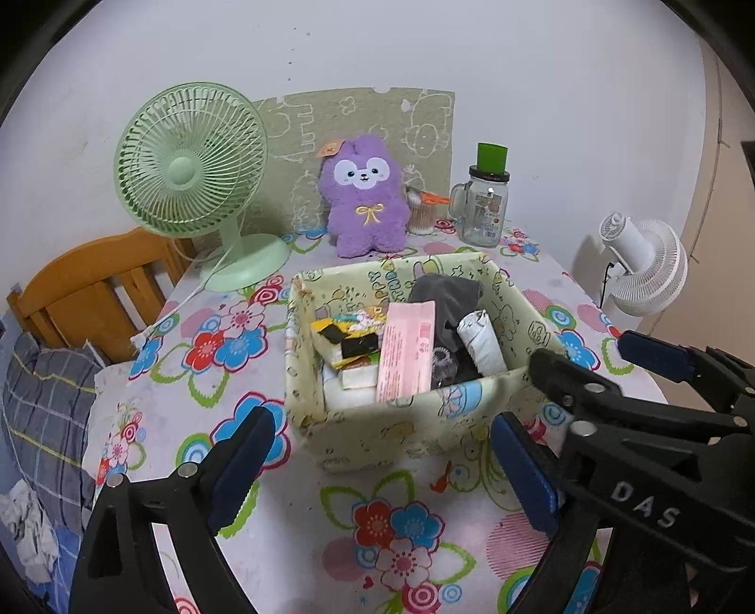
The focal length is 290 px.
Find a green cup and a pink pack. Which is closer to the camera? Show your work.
Green cup: pixel (492, 158), depth ≈ 39.0 cm
Pink pack: pixel (406, 349), depth ≈ 22.1 cm
Compare the depths: 22.1 < 39.0
Closer: pink pack
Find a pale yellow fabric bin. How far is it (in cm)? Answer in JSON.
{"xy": [415, 425], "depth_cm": 16.2}
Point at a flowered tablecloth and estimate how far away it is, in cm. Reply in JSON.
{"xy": [401, 533], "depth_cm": 18.2}
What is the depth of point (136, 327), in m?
0.61
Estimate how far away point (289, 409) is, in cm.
15.5
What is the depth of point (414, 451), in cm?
20.3
